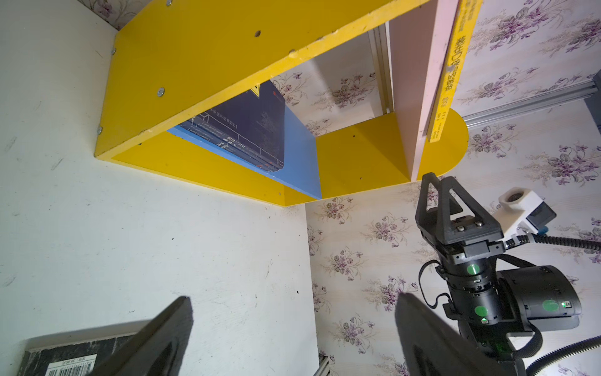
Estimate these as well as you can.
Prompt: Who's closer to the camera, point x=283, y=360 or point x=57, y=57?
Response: point x=57, y=57

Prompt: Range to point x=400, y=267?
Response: Point x=400, y=267 sits about 77.9 cm away.

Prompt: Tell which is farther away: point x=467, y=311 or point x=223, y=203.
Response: I'd go with point x=223, y=203.

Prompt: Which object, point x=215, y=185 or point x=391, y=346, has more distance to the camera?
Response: Point x=391, y=346 is further away.

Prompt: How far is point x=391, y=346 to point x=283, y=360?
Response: That's roughly 42.0 cm.

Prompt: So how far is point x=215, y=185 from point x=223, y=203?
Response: Around 4.5 cm, point to point.

